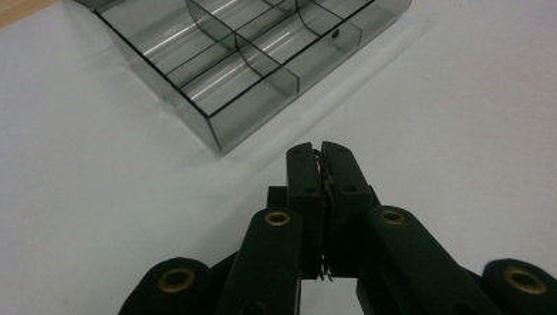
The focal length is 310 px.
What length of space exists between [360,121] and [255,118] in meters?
0.07

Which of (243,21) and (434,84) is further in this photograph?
(243,21)

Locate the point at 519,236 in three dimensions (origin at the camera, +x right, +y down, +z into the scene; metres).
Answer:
(0.127, 0.041, 0.157)

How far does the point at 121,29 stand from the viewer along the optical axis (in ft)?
0.71

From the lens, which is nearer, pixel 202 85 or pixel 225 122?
pixel 225 122

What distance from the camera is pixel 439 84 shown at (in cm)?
20.8

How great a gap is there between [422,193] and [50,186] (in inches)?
8.72

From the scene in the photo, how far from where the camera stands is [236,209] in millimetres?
175

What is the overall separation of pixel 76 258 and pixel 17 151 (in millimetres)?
93

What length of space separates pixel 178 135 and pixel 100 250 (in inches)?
3.13

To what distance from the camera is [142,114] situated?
212mm

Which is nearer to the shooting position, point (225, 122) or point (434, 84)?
point (225, 122)

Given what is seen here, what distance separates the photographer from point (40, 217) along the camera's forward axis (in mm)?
181

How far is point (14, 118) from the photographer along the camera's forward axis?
0.717 feet

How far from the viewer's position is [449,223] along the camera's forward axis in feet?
0.54

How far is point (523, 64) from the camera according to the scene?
212mm

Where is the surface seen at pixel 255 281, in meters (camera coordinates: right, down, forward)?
(-0.004, 0.022, 0.054)

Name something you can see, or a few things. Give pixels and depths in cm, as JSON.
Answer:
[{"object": "box", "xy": [235, 53], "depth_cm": 22.8}]
